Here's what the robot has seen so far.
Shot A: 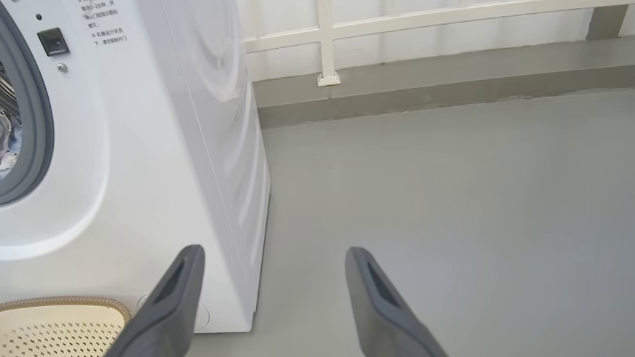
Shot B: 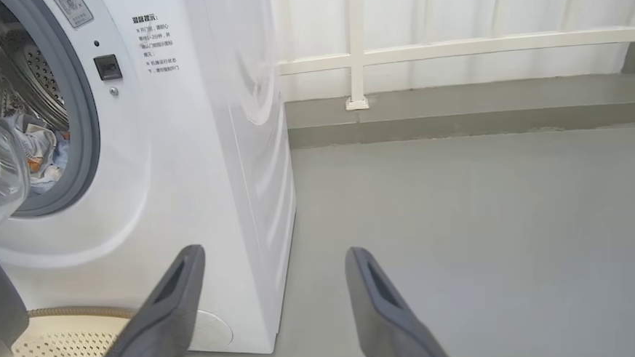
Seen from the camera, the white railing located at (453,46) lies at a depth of 1.056 m.
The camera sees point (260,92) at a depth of 0.488 m.
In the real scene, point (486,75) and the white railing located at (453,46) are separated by 0.196 m, point to point.
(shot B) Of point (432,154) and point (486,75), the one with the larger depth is point (486,75).
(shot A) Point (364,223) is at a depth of 0.672 m.
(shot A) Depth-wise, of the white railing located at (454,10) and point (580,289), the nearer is point (580,289).
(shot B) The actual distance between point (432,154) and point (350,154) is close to 0.205 m.
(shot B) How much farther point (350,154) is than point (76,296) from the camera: 0.560 m.
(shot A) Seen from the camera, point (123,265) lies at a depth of 0.404 m.
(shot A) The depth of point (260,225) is 0.612 m.
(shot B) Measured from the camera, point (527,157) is 0.900 m away.
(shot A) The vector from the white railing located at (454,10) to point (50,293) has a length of 1.127 m.
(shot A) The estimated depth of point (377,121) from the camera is 1.006 m.
